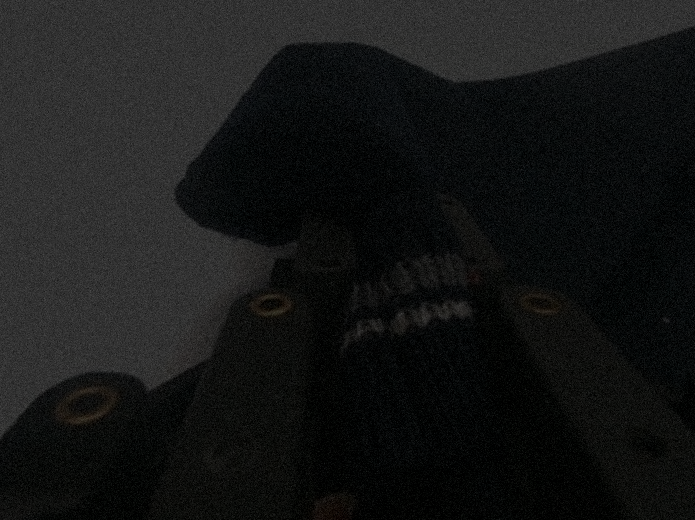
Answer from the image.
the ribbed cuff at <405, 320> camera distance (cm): 8.1
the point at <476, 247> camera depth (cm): 9.4
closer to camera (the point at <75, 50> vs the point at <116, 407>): point at <116, 407>
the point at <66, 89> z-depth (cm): 17.3
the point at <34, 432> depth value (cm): 5.6
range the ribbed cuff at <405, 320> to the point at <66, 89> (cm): 16.0
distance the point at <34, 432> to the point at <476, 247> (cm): 7.6
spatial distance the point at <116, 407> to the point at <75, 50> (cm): 17.4
